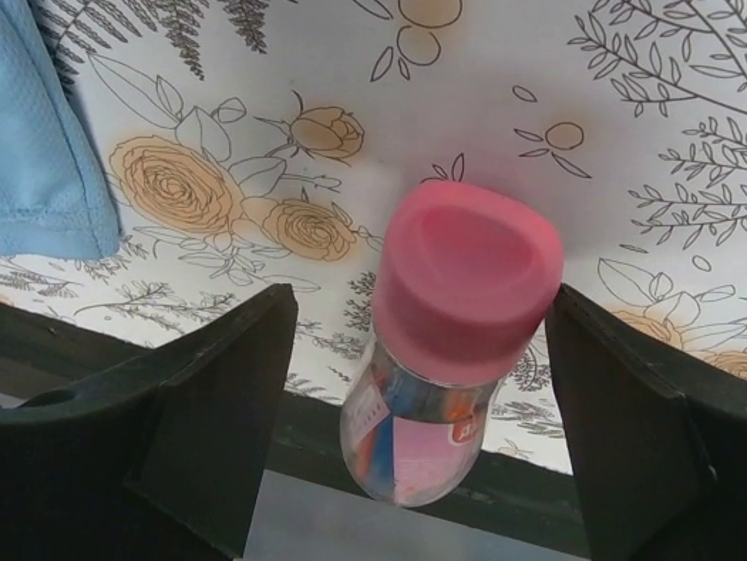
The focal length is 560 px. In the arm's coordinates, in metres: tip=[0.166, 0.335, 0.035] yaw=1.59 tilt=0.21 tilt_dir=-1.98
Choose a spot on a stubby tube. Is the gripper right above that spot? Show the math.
Stubby tube: pixel (460, 276)
Spot straight below the gripper: (419, 297)
Error right in the image ≈ 0.011 m
Error up in the image ≈ 0.024 m
Image right, in the arm's axes = (cos(yaw), sin(yaw)) = (cos(1.59), sin(1.59)) = (-0.019, 1.000)
Image up, in the arm's axes = (-sin(yaw), cos(yaw)) = (-1.000, -0.019)
Move = error right × image right + error up × image up = 0.011 × (-0.019, 1.000) + 0.024 × (-1.000, -0.019) = (-0.024, 0.011) m
Target = tip + move = (0.166, 0.335) + (-0.024, 0.011) = (0.142, 0.346) m
Length of the move = √((-0.024)² + 0.011²) = 0.026 m
Lined up (within 0.02 m)? 0.026 ≥ 0.02, so no
